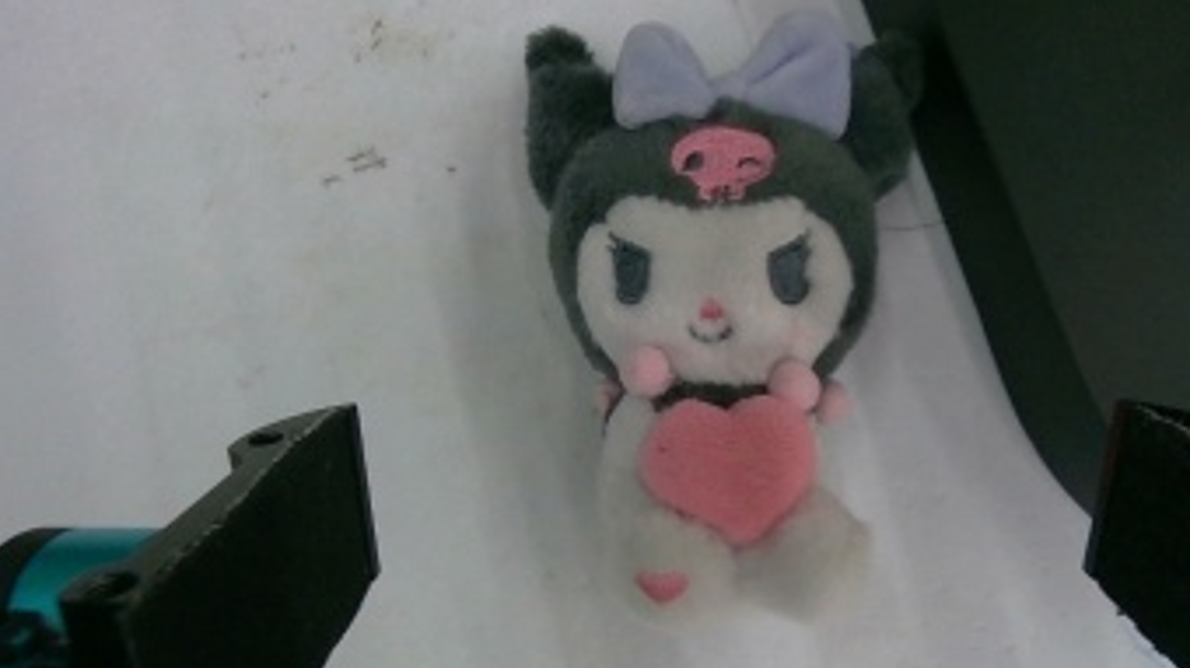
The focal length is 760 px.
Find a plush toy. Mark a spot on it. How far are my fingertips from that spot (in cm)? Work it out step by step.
Where the fingertips would meet: at (707, 445), depth: about 11.2 cm
Plush toy: at (712, 180), depth: about 13.5 cm
Forward = object depth - fingertip depth = 13.5 - 11.2 = 2.3 cm
Right of the fingertips: about 0.3 cm
Down from the fingertips: about -4.6 cm
Distance = sqrt(forward^2 + right^2 + down^2) = sqrt(2.3^2 + 0.3^2 + (-4.6)^2) = 5.2 cm
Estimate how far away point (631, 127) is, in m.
0.143
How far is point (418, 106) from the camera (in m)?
0.186
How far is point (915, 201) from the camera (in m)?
0.187
